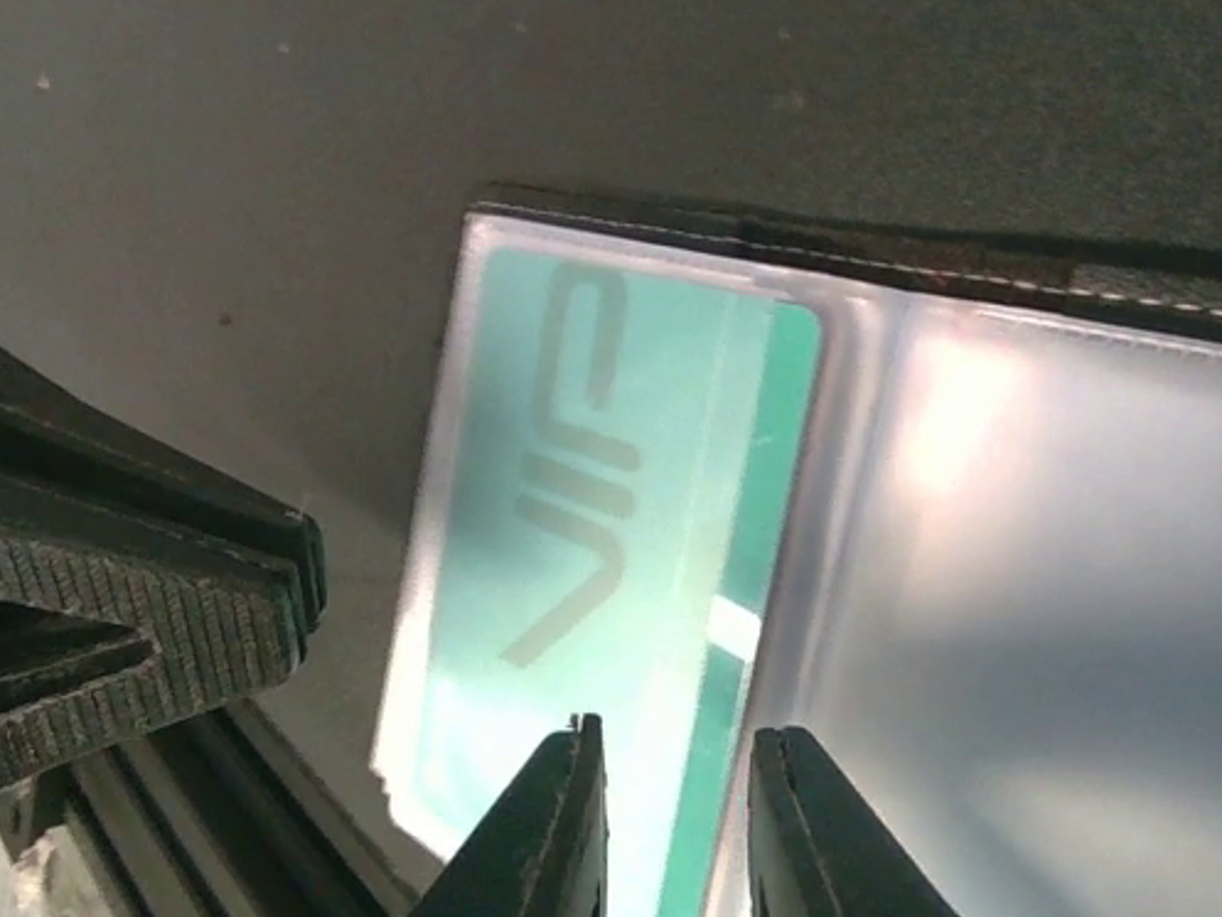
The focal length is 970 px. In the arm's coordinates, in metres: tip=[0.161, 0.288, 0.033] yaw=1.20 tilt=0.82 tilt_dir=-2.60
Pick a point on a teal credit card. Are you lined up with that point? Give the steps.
Teal credit card: at (635, 404)
Spot straight below the gripper: (806, 729)
Gap right in the image ≈ -0.026 m
Gap up in the image ≈ 0.039 m
Image right, in the arm's axes = (cos(yaw), sin(yaw)) = (cos(1.20), sin(1.20)) = (0.362, 0.932)
Image up, in the arm's axes = (-sin(yaw), cos(yaw)) = (-0.932, 0.362)
Move = gap right · image right + gap up · image up = -0.026 · (0.362, 0.932) + 0.039 · (-0.932, 0.362) = (-0.046, -0.010) m
New position = tip + move = (0.161, 0.288) + (-0.046, -0.010) = (0.115, 0.278) m
Length of the move = √((-0.046)² + (-0.010)²) = 0.047 m
Lined up (within 0.02 m)? 0.047 ≥ 0.02, so no
